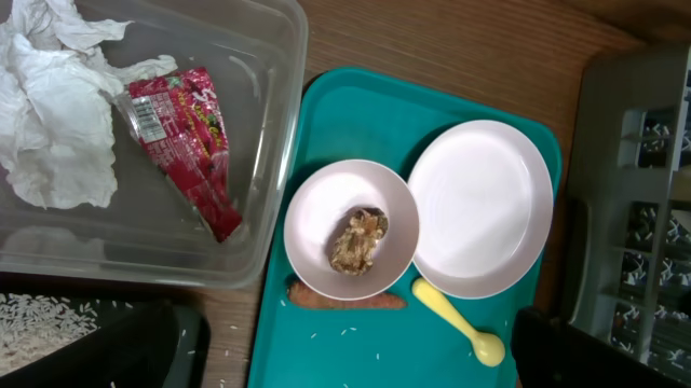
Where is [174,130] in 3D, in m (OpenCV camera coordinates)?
(-0.134, -0.050, 0.272)

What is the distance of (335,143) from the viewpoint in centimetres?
33.2

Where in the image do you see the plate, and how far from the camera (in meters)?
(481, 205), 0.384 meters

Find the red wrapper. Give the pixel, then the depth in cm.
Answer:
(178,129), 27.4 cm

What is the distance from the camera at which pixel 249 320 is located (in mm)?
324

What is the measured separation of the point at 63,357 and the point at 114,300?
271 mm

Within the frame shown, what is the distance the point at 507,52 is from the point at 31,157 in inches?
17.28

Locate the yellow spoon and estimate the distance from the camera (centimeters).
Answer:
(456, 321), 38.1 centimeters

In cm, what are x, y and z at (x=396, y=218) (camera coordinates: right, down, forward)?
(4.6, 2.2, 32.5)

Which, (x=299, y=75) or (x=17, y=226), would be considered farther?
(x=17, y=226)

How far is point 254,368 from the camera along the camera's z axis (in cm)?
31.7

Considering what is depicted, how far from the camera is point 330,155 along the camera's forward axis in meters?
0.331

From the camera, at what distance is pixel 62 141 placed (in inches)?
9.44

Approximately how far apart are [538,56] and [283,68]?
0.292 m

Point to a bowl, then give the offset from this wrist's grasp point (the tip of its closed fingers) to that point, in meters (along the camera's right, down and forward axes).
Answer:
[325,205], offset (-0.018, -0.024, 0.223)

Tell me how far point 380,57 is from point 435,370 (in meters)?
0.338

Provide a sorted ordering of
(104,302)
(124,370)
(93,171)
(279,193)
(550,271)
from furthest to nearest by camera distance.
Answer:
(550,271) > (104,302) > (93,171) > (279,193) > (124,370)

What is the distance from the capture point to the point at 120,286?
29.0cm

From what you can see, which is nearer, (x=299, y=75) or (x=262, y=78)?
(x=299, y=75)

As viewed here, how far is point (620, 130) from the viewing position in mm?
371

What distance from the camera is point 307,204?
308mm

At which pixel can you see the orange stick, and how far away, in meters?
(346, 304), 0.324 meters
